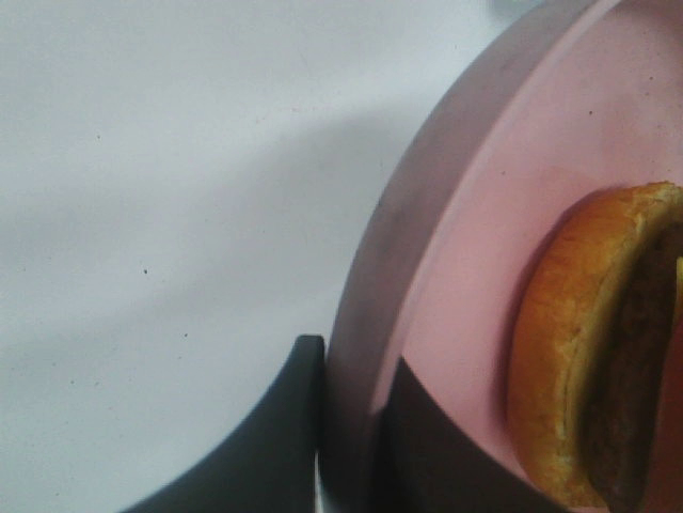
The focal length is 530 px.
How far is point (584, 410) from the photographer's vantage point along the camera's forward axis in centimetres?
13.5

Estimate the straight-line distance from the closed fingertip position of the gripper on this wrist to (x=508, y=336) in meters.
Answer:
0.053

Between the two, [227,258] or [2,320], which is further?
[227,258]

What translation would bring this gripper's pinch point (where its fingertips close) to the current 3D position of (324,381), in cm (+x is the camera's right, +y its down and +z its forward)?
(-0.3, -0.5, -2.3)

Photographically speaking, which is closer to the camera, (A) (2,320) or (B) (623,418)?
(B) (623,418)

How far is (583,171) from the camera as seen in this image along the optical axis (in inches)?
5.61

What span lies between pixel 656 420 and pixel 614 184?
64 millimetres

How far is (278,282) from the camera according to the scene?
0.958 feet

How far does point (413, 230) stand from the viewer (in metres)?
0.083

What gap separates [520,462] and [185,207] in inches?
7.01

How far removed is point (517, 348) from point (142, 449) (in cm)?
19.8

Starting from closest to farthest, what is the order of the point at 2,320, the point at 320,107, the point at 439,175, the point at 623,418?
the point at 439,175
the point at 623,418
the point at 2,320
the point at 320,107

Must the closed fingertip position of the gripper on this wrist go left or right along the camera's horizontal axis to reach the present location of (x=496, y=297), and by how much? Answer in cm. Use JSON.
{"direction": "right", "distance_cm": 4.0}

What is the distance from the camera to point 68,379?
23.5cm

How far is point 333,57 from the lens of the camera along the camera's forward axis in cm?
28.6

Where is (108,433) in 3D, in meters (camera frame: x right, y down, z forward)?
(-0.108, 0.091, 0.250)

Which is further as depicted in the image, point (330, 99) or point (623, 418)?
point (330, 99)

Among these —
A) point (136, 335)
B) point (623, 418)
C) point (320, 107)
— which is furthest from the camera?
point (320, 107)

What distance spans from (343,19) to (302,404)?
0.803 ft

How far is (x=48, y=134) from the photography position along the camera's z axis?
21.2 centimetres

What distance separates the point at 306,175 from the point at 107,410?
0.150 metres

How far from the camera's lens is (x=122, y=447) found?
10.03 inches

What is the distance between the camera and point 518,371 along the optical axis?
14.4 centimetres

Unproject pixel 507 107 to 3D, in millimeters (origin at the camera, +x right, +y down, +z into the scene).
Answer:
(25, -19, 80)

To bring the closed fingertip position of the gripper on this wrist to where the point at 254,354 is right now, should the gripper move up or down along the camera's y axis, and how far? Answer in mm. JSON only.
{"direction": "down", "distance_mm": 32}

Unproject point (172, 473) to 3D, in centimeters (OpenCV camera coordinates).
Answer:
(-8.6, 12.0, 27.4)
